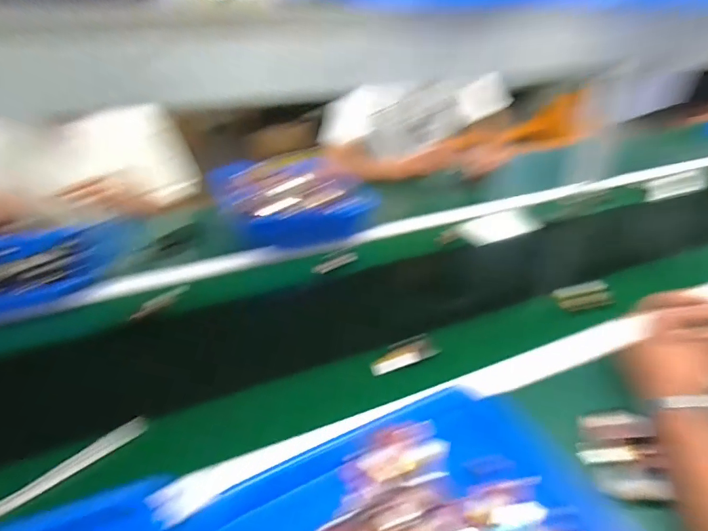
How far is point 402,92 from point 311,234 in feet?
1.812

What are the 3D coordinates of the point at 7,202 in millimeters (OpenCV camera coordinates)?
(-808, -146, 977)

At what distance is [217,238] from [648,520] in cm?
81.1

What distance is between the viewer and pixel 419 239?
0.853 m

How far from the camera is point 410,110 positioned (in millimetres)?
1182

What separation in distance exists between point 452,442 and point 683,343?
324mm

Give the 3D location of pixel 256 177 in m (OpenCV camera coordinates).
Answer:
(-0.231, -0.207, 0.992)

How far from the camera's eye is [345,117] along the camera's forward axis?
1.152 meters

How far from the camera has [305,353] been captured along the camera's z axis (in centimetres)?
89.9

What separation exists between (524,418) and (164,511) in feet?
1.297

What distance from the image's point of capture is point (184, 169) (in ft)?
3.736

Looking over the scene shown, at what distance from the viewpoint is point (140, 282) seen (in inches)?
31.80

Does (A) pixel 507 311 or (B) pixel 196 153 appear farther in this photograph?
(B) pixel 196 153

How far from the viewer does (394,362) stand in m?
0.568

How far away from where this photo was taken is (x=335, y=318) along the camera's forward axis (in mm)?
939

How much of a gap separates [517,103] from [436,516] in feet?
3.949

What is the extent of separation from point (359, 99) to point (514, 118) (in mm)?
481

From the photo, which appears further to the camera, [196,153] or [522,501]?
[196,153]

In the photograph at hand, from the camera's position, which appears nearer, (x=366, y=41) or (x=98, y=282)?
(x=98, y=282)

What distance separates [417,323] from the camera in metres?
1.061

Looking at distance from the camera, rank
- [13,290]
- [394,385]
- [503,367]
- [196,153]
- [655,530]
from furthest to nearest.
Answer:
[196,153]
[13,290]
[394,385]
[503,367]
[655,530]

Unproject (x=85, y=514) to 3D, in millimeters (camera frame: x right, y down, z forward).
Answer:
(-245, 227, 383)

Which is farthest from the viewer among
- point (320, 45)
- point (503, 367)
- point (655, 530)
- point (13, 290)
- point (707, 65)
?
point (707, 65)
